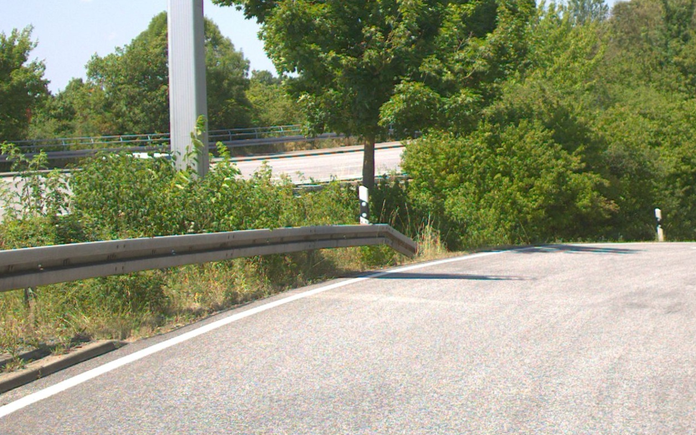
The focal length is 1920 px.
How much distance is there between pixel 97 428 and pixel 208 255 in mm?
8618

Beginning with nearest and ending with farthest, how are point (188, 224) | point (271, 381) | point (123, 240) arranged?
point (271, 381) < point (123, 240) < point (188, 224)

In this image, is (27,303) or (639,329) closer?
(27,303)

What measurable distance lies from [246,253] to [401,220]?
13158 millimetres

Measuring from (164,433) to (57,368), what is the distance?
8.72 ft

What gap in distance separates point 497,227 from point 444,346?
24.6 m

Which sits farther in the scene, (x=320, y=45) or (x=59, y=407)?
(x=320, y=45)

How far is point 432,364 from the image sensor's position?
48.3 feet

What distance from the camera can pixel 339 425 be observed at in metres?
11.2

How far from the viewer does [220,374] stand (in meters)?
13.7

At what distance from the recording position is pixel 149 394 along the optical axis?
12.4 metres

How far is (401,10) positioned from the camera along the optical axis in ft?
107

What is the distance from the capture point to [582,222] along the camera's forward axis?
43.2 m

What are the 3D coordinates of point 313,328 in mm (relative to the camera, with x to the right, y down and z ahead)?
(-316, 995, 17316)

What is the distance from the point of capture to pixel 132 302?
1668cm

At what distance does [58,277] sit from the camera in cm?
1484

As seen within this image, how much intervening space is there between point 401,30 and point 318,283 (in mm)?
12195

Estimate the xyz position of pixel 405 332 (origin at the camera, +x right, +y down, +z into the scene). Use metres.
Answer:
(0.52, 1.03, 17.31)

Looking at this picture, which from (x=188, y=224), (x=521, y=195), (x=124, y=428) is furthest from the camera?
(x=521, y=195)

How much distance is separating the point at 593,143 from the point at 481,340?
97.3 ft

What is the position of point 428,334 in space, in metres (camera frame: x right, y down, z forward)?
(0.72, 1.04, 17.10)

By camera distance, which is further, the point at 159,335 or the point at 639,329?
the point at 639,329

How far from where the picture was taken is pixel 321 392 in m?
12.8
